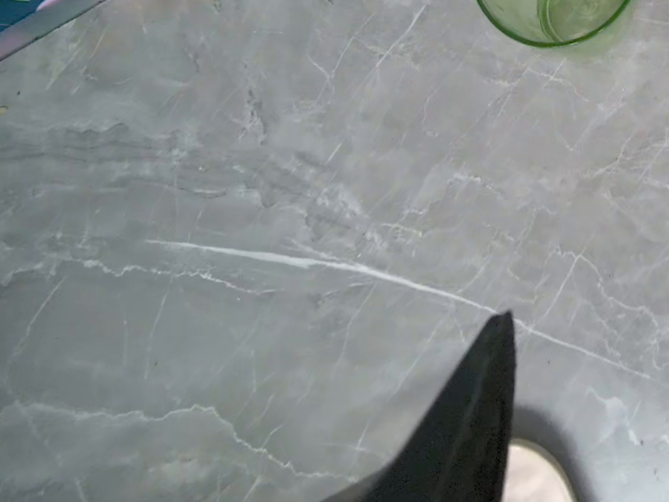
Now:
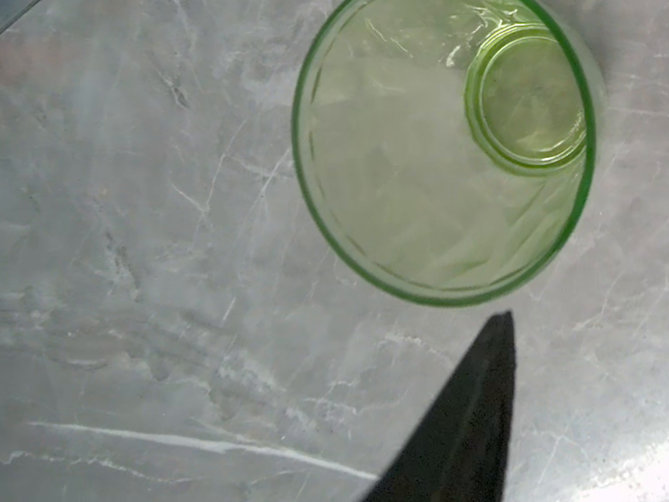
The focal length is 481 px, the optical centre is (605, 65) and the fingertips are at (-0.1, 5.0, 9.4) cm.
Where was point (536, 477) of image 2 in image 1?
[557, 288]
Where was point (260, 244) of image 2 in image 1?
[368, 103]
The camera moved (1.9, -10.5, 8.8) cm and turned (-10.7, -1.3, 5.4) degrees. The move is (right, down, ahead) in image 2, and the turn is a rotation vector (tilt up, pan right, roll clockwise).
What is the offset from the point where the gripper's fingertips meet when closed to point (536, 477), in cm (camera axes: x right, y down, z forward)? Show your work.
In image 1: (557, 288)
Lens distortion: small
Corrected for the turn = (557, 288) rotated by (10.7, 1.3, -5.4) degrees = (586, 189)
Parallax in y = 189 - 477 = -288 px
Pixels from centre = 189 - 65 = 124 px
Depth = (focal length · move down - pixels from centre · move ahead) / parallax = (481 · (-10.5) - 124 · 8.8) / (-288) = (-5050.5 - 1091.2) / (-288) = -6141.7 / (-288) = 21.3 cm
Right of the camera ≈ -3.2 cm
Down from the camera ≈ 17.2 cm
Offset = (right, down, depth) - fingertips = (-3.2, 17.2, 21.3) - (-0.1, 5.0, 9.4) = (-3.1, 12.2, 11.9) cm
If I closed now, would that point be between the fingertips? no
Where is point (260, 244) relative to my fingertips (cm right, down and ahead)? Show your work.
In image 1: (368, 103)
Lens distortion: small
Corrected for the turn = (368, 103) rotated by (10.7, 1.3, -5.4) degrees = (382, 35)
Parallax in y = 35 - 244 = -209 px
Pixels from centre = 35 - 65 = -30 px
Depth = (focal length · move down - pixels from centre · move ahead) / parallax = (481 · (-10.5) - (-30) · 8.8) / (-209) = (-5050.5 - (-264)) / (-209) = -4786.5 / (-209) = 22.9 cm
Right of the camera ≈ -16.6 cm
Down from the camera ≈ 8.1 cm
Offset = (right, down, depth) - fingertips = (-16.6, 8.1, 22.9) - (-0.1, 5.0, 9.4) = (-16.5, 3.1, 13.5) cm
If I closed now, would that point be between the fingertips? no
